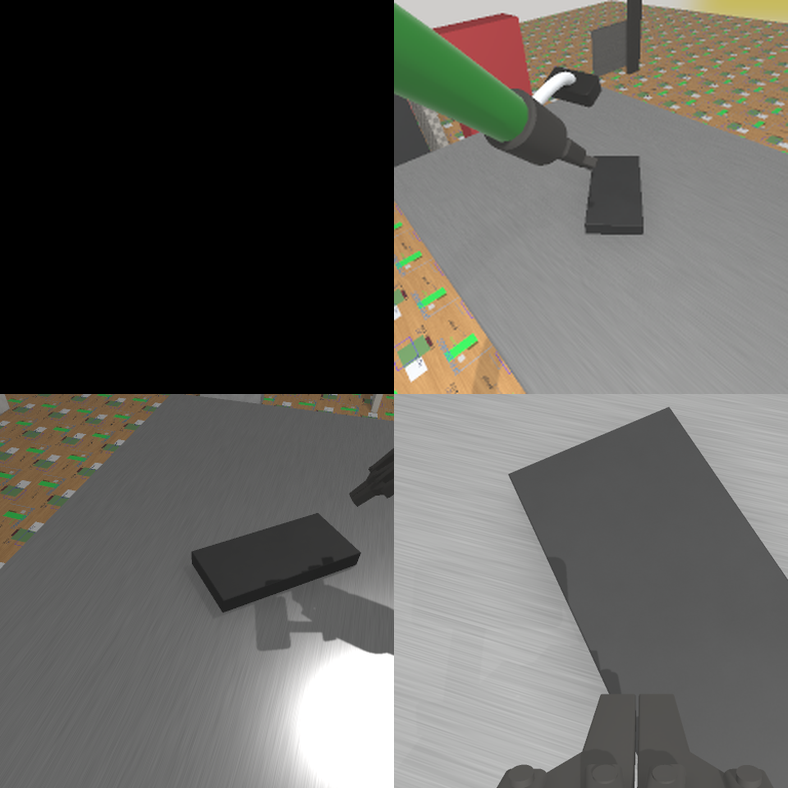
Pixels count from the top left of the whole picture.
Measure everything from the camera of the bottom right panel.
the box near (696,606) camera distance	229 mm
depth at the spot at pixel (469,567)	284 mm
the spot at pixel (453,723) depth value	249 mm
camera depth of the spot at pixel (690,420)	304 mm
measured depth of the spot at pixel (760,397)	304 mm
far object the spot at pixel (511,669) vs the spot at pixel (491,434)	the spot at pixel (491,434)
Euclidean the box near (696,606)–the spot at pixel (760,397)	158 mm
